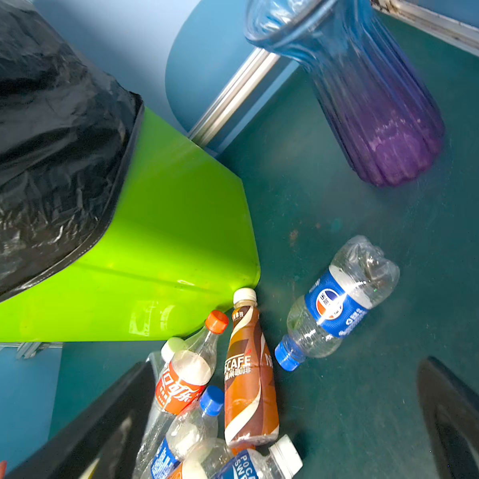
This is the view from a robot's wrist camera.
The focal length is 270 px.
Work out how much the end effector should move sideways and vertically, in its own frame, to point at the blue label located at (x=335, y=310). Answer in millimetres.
58 millimetres to the right and 99 millimetres down
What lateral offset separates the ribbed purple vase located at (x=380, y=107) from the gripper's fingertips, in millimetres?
91 millimetres to the right
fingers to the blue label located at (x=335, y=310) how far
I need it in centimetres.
17.4 centimetres
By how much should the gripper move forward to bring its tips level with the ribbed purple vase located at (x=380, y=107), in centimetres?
18.3 centimetres
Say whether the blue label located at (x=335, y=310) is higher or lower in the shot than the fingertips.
higher
